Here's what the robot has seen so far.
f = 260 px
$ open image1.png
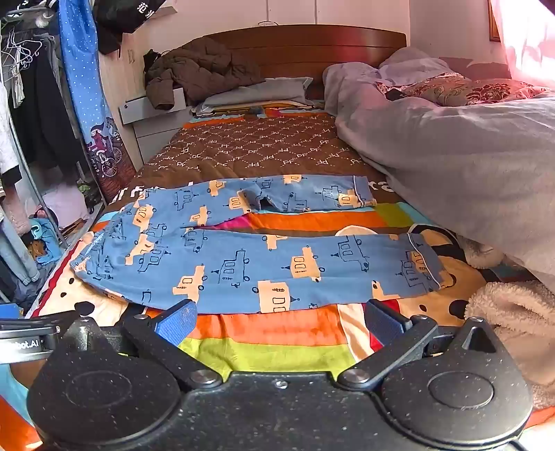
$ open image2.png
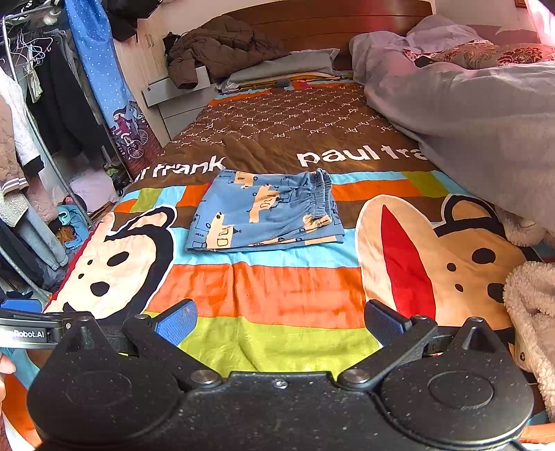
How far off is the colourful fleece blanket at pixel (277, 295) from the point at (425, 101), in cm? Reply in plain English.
The direct distance between the point at (425, 101) and the colourful fleece blanket at pixel (277, 295) works out to 59.7 cm.
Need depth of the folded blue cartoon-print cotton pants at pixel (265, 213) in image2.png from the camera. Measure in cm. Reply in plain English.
Along the camera's viewing axis, the folded blue cartoon-print cotton pants at pixel (265, 213) in image2.png is 39.9 cm out.
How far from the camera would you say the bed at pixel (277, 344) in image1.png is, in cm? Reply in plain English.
Relative to the camera, the bed at pixel (277, 344) in image1.png sits at a depth of 30.2 cm.
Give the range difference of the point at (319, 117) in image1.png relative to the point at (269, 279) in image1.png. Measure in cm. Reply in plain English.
Relative to the point at (269, 279) in image1.png, the point at (319, 117) in image1.png is further back by 74.2 cm.
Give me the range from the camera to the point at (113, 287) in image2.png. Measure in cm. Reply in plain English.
In camera coordinates, the point at (113, 287) in image2.png has a depth of 34.5 cm.
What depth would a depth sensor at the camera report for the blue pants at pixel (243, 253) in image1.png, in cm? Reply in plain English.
The blue pants at pixel (243, 253) in image1.png appears at a camera distance of 43.2 cm.
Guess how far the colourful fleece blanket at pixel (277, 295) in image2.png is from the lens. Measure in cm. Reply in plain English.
Relative to the camera, the colourful fleece blanket at pixel (277, 295) in image2.png sits at a depth of 31.4 cm.
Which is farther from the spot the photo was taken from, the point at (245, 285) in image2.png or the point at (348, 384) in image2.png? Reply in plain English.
Out of the point at (245, 285) in image2.png and the point at (348, 384) in image2.png, the one further from the camera is the point at (245, 285) in image2.png.
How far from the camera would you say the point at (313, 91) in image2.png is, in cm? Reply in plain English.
Measured from the camera, the point at (313, 91) in image2.png is 101.9 cm away.
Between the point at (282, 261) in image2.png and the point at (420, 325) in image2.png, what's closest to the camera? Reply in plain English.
Of the point at (282, 261) in image2.png and the point at (420, 325) in image2.png, the shallower in depth is the point at (420, 325) in image2.png.
